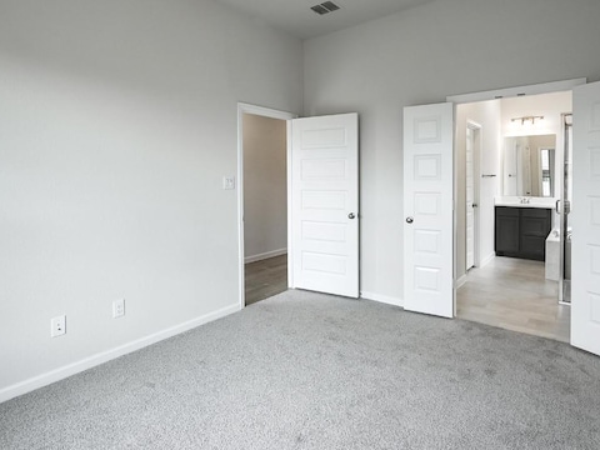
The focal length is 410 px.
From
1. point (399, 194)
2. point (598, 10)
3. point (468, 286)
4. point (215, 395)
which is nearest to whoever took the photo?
point (215, 395)

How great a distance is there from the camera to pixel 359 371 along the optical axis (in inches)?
109

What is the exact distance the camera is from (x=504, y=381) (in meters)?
2.59

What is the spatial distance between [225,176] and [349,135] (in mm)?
1414

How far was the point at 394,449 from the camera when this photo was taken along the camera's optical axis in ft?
6.41

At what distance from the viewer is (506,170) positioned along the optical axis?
678cm

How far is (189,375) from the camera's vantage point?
9.04 feet

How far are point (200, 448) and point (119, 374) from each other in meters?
1.09

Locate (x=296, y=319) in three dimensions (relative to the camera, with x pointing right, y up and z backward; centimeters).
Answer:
(-3, -89, -384)

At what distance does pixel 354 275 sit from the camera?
14.7 ft

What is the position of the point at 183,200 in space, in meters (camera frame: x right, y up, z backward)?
(-1.00, 0.21, -3.52)

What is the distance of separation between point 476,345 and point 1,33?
150 inches

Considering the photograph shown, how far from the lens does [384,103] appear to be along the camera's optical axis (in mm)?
4233

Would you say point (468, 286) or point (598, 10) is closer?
point (598, 10)

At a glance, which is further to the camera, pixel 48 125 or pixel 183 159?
pixel 183 159

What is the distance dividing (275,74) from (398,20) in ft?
4.49

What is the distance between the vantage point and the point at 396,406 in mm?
2322

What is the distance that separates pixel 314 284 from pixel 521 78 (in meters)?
2.91

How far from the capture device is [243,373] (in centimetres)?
277

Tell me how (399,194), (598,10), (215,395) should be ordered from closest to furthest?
1. (215,395)
2. (598,10)
3. (399,194)

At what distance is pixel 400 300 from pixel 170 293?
229cm

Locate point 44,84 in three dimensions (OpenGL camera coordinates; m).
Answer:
(-1.61, 0.89, -2.60)

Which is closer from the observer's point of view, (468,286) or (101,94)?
(101,94)
